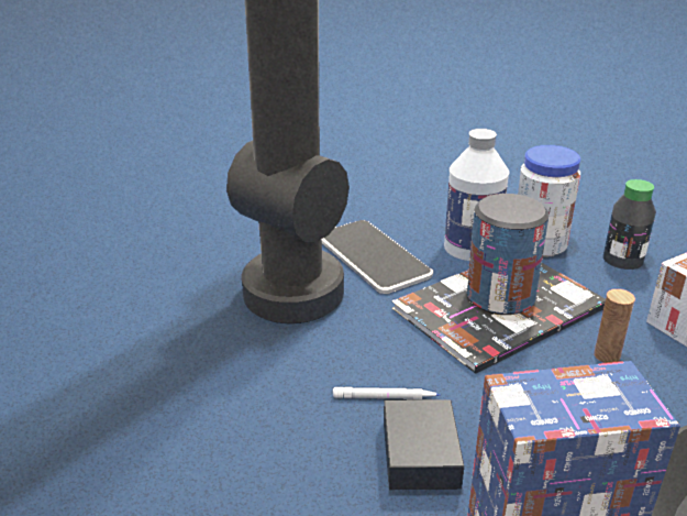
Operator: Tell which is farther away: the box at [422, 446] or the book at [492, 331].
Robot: The book.
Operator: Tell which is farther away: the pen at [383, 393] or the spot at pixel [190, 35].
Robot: The spot at pixel [190, 35].
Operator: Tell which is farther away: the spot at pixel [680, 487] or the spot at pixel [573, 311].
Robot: The spot at pixel [573, 311].
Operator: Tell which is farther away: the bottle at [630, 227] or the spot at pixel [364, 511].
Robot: The bottle at [630, 227].
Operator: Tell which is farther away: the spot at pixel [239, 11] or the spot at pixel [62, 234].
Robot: The spot at pixel [239, 11].
